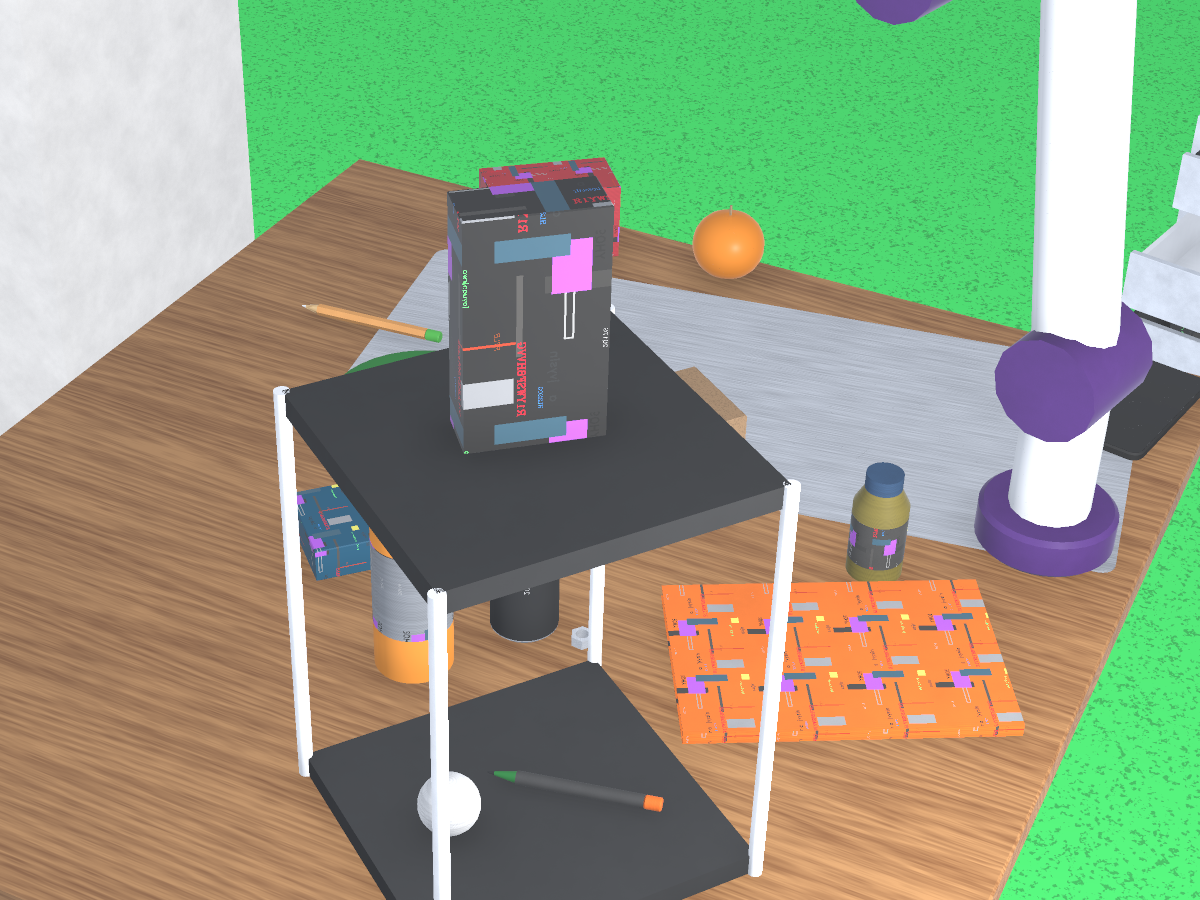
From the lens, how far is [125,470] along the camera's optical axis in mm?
1816

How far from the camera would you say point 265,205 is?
4.063 metres

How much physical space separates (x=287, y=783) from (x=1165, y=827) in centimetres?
158.7

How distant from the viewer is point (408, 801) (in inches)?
58.14

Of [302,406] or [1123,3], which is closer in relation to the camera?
[302,406]

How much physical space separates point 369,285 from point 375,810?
736mm

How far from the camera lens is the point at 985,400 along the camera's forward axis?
194.0 cm

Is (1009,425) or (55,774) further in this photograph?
(1009,425)

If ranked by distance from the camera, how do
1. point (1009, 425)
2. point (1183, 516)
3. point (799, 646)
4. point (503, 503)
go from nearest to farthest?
1. point (503, 503)
2. point (799, 646)
3. point (1009, 425)
4. point (1183, 516)

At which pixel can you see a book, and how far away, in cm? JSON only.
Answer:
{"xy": [839, 662], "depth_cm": 162.0}

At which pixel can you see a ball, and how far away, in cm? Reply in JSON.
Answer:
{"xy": [459, 800], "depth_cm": 142.6}

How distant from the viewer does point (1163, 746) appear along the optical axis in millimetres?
2889

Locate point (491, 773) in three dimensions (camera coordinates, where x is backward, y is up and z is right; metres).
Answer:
(-1.494, -0.224, -0.075)

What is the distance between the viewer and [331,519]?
1.719 m

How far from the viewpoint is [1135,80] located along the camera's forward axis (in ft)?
15.214

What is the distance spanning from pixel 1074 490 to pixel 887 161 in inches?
104.68

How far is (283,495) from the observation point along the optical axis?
1380mm

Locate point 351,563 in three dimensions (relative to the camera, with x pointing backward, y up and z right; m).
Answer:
(-1.702, -0.090, -0.196)

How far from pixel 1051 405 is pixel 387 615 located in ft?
1.735
